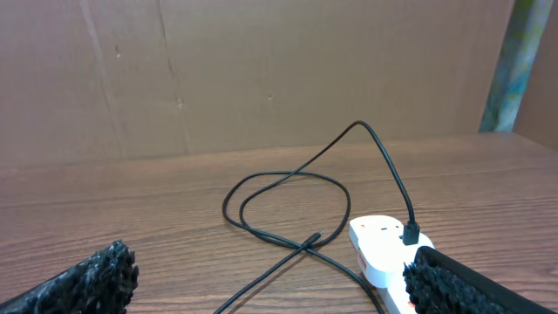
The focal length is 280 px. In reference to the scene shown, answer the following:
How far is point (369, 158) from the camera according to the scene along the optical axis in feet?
1.819

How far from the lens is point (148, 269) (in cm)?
33.5

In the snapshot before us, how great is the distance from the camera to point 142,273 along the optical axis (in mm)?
329

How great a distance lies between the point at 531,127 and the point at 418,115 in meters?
0.221

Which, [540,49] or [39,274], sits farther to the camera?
[540,49]

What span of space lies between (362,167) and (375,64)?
221mm

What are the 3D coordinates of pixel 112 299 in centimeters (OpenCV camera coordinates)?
(-4.8, 4.2, 8.1)

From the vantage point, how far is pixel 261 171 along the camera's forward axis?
53.6cm

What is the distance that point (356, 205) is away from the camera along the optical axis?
1.373 ft

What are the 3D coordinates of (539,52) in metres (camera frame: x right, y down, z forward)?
(0.522, -0.204, 0.558)

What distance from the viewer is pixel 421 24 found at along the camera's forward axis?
1.797 feet

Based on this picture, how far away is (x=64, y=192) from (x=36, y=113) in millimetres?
206

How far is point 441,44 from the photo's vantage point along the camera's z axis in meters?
0.563

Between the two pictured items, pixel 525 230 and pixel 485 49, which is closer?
pixel 525 230

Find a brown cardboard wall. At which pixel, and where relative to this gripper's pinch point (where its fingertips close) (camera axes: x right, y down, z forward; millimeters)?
(261, 78), offset (-31, -192, 485)

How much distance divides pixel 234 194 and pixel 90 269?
15.67 inches

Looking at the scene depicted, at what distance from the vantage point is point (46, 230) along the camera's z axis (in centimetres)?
41.7

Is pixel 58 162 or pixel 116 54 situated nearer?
pixel 116 54
